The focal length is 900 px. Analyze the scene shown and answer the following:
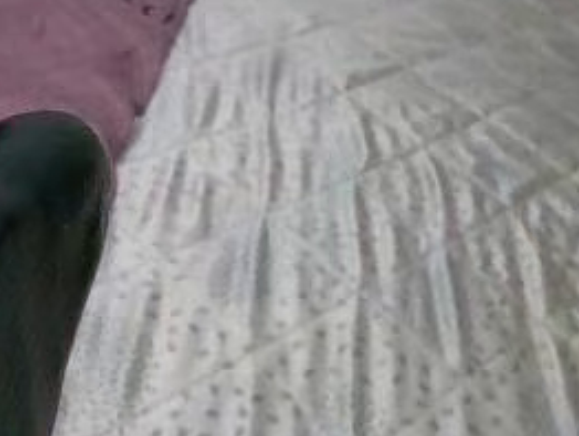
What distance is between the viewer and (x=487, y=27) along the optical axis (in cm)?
98.8

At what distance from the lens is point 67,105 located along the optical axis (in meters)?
0.665

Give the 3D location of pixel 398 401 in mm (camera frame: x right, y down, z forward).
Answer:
(69, 113, 572)

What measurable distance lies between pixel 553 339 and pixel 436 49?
38.0 centimetres

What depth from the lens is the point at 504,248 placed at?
70.9 centimetres

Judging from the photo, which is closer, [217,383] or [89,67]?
[217,383]

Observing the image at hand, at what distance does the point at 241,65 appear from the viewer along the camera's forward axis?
81.0 cm

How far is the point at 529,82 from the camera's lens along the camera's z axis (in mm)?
918

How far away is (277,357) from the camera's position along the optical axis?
576 millimetres

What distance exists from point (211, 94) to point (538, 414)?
36.8 cm

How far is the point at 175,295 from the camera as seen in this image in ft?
1.944

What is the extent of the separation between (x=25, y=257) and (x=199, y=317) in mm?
510

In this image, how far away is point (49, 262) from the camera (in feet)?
0.283

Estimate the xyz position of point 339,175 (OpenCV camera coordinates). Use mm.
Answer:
(40, -34, 726)

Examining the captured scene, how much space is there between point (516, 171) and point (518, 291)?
0.151 m

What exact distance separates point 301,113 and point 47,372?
2.278 feet

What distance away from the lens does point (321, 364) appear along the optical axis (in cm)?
58.0

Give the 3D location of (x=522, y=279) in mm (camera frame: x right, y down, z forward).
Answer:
(178, 47, 686)

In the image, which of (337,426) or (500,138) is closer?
(337,426)

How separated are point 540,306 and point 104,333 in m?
0.317

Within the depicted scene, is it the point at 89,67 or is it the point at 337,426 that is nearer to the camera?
the point at 337,426
